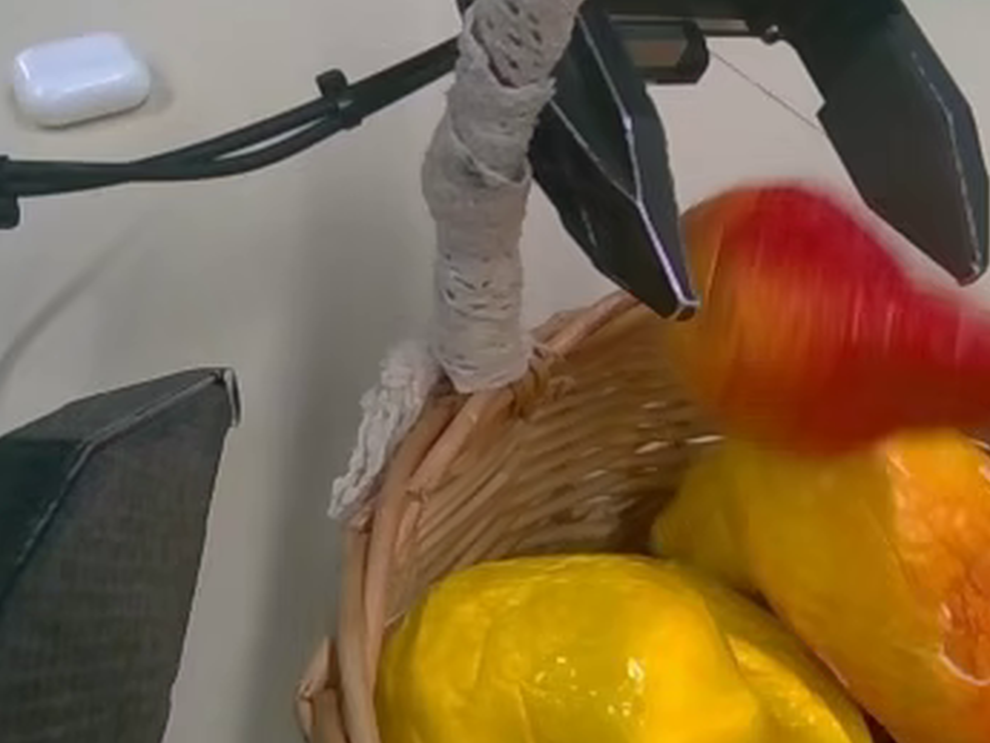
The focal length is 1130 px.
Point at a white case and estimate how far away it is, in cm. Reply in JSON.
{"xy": [78, 73], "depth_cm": 42.7}
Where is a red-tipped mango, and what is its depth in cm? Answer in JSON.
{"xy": [836, 331], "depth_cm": 20.0}
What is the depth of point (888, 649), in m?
0.226
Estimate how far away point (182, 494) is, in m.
0.088
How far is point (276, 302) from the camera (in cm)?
37.4
